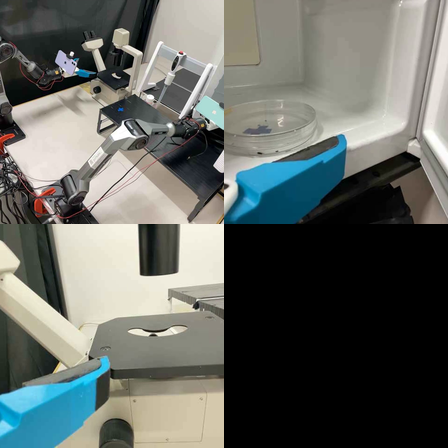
The actual distance between the point at (234, 27) and the point at (270, 152) is close to 24 cm.
The image puts the point at (234, 27) at a depth of 32 cm.
Ranking the point at (434, 97) and the point at (271, 19) by depth, the farther comes out as the point at (271, 19).
The distance from the camera to the point at (241, 98) is 31 cm.
Relative to the camera, the point at (270, 152) sits at a depth of 17 cm.
Of the point at (446, 49) and the point at (385, 32), the one sitting further away is the point at (385, 32).
